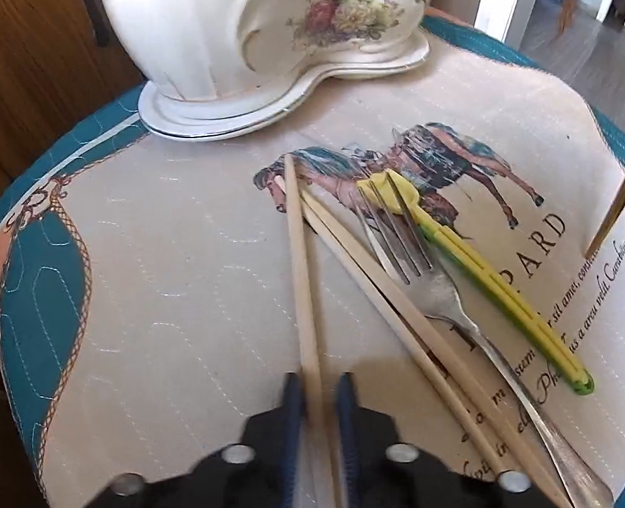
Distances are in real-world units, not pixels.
Between the point at x=302, y=25 and the point at x=483, y=244, the distance is 12.9 centimeters.
The point at x=165, y=215 has a depth from the camera of 16.2 centimeters.
From the viewpoint of this photo, the point at x=483, y=244 is 15.2 centimeters away.
Measured in 3D, the distance from the point at x=554, y=236 to the point at x=548, y=216 is 1.3 centimeters.
As far as I can tell, the point at x=554, y=236 is 15.3 centimeters from the camera.
A string stretched from the point at x=350, y=361 to the point at x=210, y=346 would measure 5.4 centimeters.
Comparing how far the point at x=548, y=216 and the point at x=350, y=361 are from the camera, the nearer is the point at x=350, y=361.
From the viewpoint of this photo, the point at x=210, y=346 is 13.1 centimeters away.
